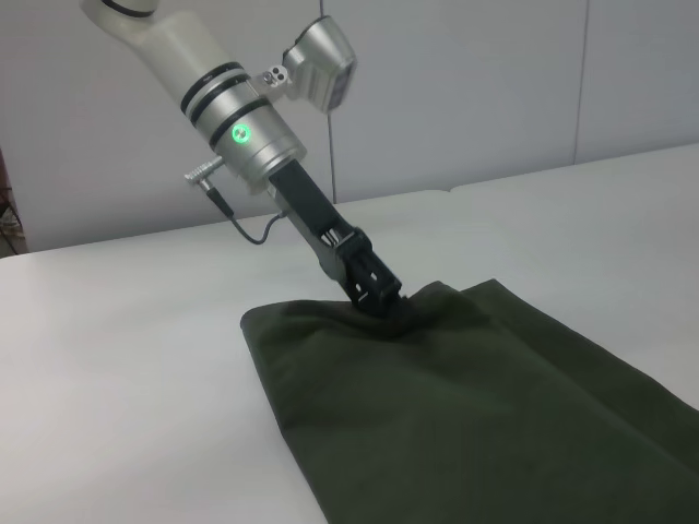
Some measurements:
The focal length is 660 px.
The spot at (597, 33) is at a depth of 93.6 centimeters.
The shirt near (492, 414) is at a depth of 45.2 centimeters.
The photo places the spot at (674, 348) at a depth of 52.0 centimeters.
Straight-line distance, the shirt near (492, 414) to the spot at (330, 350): 13.8 centimeters.
